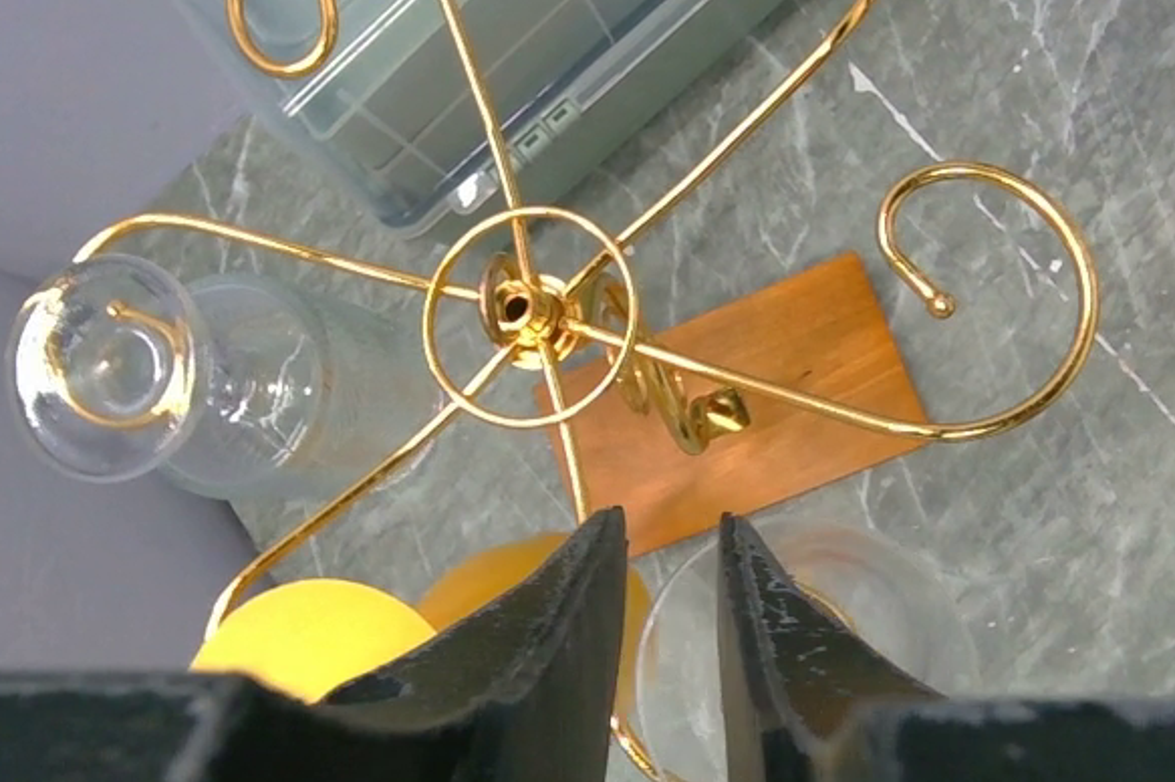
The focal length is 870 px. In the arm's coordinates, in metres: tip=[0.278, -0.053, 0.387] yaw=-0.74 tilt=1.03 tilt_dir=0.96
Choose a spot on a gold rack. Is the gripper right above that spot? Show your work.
Gold rack: at (549, 317)
Where the gripper would land: (828, 539)
Offset right in the picture: about -0.046 m
Offset up in the picture: about 0.053 m
Picture right, in the arm's axes = (cos(yaw), sin(yaw)) = (cos(-0.74), sin(-0.74)) = (0.738, -0.674)
Picture up, in the arm's axes = (-sin(yaw), cos(yaw)) = (0.674, 0.738)
Move = offset right * picture right + offset up * picture up = -0.046 * (0.738, -0.674) + 0.053 * (0.674, 0.738) = (0.002, 0.070) m
New position = tip + move = (0.278, -0.053) + (0.002, 0.070) = (0.280, 0.017) m
Distance to move = sqrt(0.002^2 + 0.070^2) = 0.070 m
Lined up (within 0.02 m)? 0.070 >= 0.02, so no
